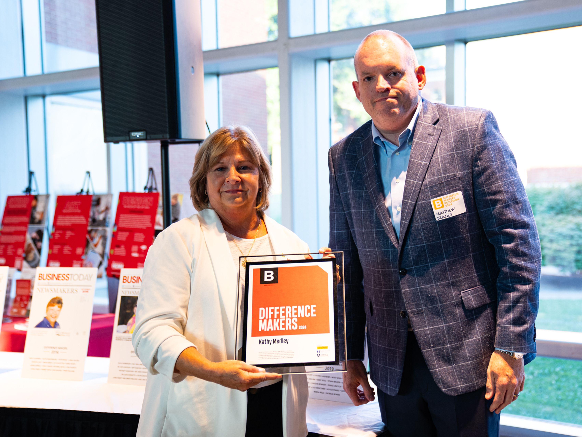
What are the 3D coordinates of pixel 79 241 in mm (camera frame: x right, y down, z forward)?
(-1604, 176, 3822)

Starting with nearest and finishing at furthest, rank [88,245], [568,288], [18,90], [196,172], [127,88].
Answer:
[196,172]
[127,88]
[568,288]
[88,245]
[18,90]

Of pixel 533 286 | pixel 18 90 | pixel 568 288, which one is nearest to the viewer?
pixel 533 286

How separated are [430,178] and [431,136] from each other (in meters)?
0.15

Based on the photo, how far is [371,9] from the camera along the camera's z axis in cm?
351

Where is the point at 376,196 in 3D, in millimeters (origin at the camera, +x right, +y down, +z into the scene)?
(296, -77, 1718)

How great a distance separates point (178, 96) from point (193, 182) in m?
0.89

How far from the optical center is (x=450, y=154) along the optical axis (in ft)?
5.25

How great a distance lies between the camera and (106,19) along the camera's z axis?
102 inches

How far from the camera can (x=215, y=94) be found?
4.27m

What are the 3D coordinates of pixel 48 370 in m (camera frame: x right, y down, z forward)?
(-1.20, 0.75, 2.50)

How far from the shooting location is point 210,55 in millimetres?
3884

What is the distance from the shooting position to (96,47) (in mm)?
4778

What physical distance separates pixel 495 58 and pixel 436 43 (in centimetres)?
39

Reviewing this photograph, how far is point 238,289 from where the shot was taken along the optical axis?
5.27 ft

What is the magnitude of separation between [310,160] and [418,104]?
2043 millimetres

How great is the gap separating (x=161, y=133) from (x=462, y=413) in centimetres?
185

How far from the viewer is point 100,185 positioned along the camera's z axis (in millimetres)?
4998

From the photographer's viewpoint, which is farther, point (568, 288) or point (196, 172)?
point (568, 288)

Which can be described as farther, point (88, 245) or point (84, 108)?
point (84, 108)

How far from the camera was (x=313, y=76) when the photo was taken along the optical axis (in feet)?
12.4

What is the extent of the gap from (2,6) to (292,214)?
3.64 m
